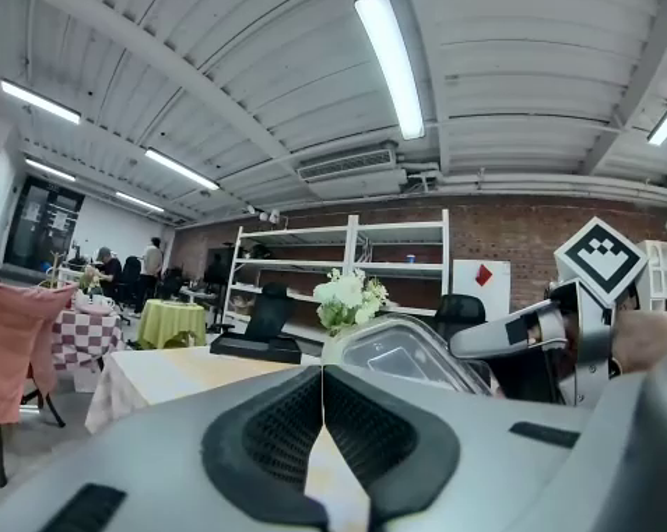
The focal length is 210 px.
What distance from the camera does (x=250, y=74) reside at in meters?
1.485

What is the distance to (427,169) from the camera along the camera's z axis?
232.2 centimetres

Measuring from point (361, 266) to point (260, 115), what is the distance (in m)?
2.051

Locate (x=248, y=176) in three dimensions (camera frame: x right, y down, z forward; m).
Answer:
(-1.459, -1.554, 3.309)

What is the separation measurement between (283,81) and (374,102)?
2.943 feet

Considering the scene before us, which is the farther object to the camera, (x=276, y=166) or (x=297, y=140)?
(x=276, y=166)

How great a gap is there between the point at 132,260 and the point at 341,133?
411.1cm

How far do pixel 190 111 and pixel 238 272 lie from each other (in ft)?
8.287

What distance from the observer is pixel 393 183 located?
256.3 cm

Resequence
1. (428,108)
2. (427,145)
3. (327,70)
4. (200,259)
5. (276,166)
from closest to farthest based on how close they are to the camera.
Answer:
(327,70), (428,108), (427,145), (276,166), (200,259)

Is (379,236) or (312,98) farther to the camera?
(379,236)

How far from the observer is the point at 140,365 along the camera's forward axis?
1.189ft

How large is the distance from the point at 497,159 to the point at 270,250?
365.0 centimetres

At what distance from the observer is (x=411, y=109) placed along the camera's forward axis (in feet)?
4.517

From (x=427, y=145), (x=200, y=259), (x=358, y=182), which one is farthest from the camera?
(x=200, y=259)

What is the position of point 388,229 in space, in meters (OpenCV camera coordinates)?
(0.592, -0.393, 2.242)

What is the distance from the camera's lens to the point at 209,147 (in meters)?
2.548

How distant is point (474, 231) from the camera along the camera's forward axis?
2348mm

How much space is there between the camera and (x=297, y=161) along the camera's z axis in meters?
2.797

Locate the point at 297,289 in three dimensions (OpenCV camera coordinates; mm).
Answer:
(-567, 374, 3251)

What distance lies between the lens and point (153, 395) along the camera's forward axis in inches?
10.79

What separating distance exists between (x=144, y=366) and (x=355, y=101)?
243.2 centimetres
